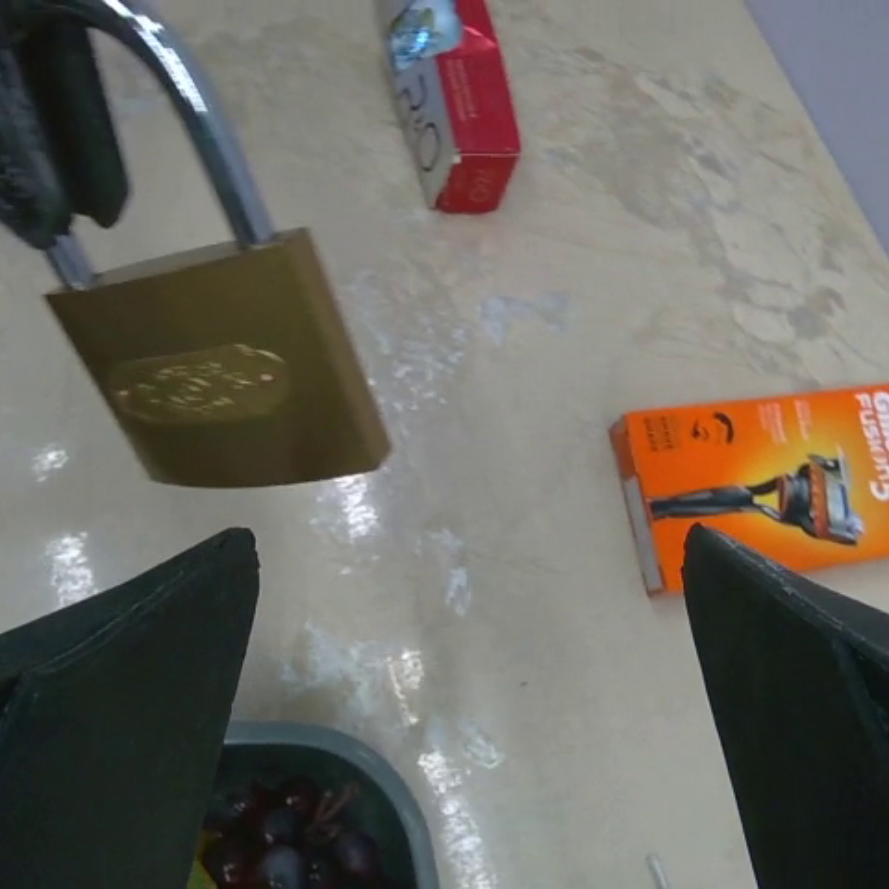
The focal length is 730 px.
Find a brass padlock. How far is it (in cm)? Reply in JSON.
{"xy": [215, 350], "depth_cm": 14.7}
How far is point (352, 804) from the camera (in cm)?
31.5
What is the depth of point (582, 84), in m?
0.49
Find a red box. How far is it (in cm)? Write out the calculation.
Location: (454, 106)
Edges: (402, 123), (510, 96)
Span in the image = √((510 − 402)² + (123 − 96)²) = 111 px
Physical span ≈ 6.8 cm
Distance from the camera = focal length × physical span / span in the image = 730 × 6.8 / 111 = 44.7 cm
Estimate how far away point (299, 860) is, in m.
0.27
